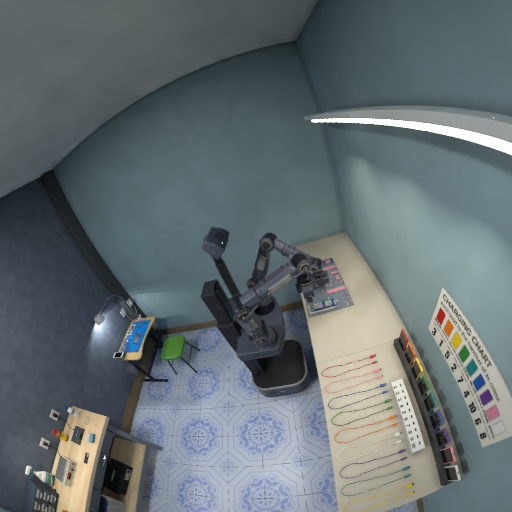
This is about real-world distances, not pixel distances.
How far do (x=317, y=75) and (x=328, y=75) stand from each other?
20.7 centimetres

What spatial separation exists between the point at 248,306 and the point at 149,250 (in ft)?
5.28

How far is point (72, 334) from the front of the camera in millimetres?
1522

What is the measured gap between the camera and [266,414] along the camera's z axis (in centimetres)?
159.0

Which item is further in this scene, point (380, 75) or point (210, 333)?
point (210, 333)

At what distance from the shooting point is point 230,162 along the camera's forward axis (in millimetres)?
1630

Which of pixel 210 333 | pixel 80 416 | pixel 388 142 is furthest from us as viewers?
pixel 210 333

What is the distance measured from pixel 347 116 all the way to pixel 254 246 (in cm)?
154.3

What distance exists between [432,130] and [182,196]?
5.891 ft

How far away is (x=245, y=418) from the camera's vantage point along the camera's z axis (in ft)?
5.27

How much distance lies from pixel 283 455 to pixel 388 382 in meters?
1.12

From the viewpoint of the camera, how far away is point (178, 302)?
2.46m

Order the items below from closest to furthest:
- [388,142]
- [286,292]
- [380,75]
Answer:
[380,75], [388,142], [286,292]

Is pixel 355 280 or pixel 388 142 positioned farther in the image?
pixel 355 280

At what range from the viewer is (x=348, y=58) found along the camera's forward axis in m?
0.66

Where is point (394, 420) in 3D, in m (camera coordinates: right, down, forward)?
(0.609, 0.724, 0.655)

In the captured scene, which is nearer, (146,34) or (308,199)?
(146,34)

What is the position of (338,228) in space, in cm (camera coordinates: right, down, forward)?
(76.1, -25.4, 195.0)

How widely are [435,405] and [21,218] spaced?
9.954ft

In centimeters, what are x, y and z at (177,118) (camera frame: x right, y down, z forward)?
(-60.3, -105.7, 141.3)

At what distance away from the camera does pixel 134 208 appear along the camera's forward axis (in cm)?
181.7

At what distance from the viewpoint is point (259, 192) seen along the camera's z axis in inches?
69.72

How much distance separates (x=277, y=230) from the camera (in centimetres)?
196.4
